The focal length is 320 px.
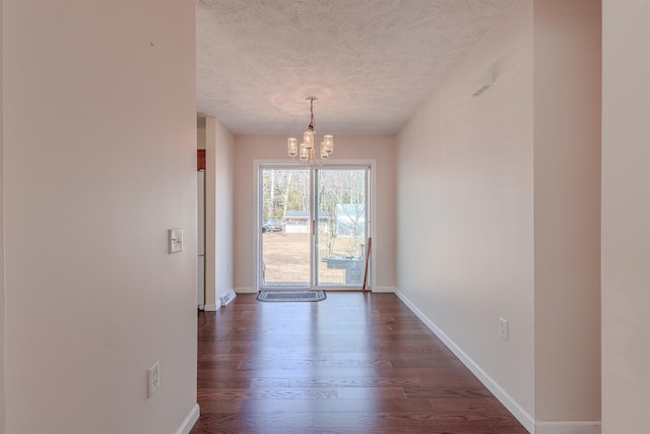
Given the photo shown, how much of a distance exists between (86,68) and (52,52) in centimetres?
13

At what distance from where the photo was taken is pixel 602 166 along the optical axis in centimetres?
103

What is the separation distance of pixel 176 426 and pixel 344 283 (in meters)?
3.71

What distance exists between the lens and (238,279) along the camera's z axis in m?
4.94

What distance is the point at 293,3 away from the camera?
6.10 feet

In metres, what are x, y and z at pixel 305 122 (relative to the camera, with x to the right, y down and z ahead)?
(-0.26, -1.26, 4.20)

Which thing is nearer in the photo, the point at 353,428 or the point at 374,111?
the point at 353,428

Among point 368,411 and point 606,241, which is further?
point 368,411

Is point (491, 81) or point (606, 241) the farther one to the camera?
point (491, 81)

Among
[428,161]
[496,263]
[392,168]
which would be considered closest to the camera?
[496,263]

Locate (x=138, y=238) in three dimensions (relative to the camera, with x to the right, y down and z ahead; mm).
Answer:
(-763, 87, 1290)

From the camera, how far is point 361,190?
5148 mm

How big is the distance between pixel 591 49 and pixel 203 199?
387 cm

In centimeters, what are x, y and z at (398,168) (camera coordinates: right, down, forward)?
(111, -74, 475)

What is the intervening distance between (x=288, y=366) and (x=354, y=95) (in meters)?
2.61

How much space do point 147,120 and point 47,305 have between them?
820 mm

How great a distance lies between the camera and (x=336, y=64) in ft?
8.44

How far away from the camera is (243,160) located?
4.93 metres

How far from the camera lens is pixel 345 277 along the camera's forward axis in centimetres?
518

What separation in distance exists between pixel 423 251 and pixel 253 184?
276 centimetres

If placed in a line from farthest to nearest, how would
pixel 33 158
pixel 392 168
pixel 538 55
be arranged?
pixel 392 168, pixel 538 55, pixel 33 158

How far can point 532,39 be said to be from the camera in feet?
5.66

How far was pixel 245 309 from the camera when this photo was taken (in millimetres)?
4055
